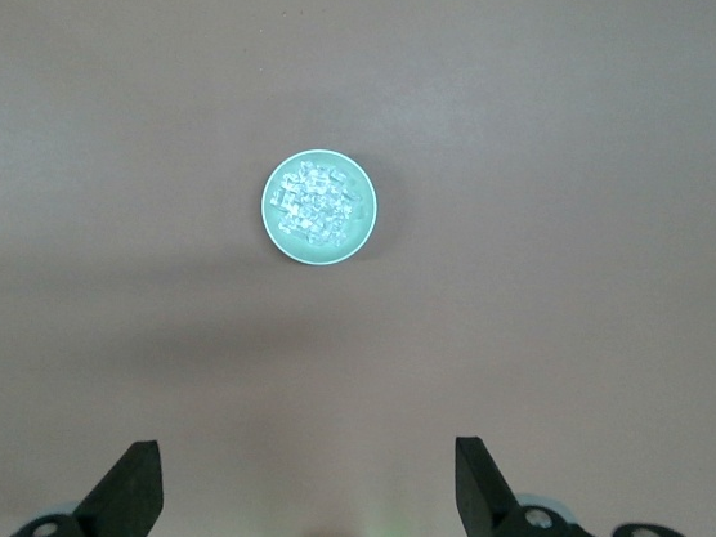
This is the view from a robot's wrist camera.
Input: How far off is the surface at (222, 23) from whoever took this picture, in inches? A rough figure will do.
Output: 23 in.
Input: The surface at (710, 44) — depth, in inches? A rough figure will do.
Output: 24 in.
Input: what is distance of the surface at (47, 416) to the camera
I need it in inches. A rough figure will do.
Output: 27 in.
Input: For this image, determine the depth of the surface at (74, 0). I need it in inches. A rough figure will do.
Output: 23 in.
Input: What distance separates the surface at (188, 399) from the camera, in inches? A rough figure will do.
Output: 27 in.
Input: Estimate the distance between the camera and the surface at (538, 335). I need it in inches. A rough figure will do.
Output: 27 in.
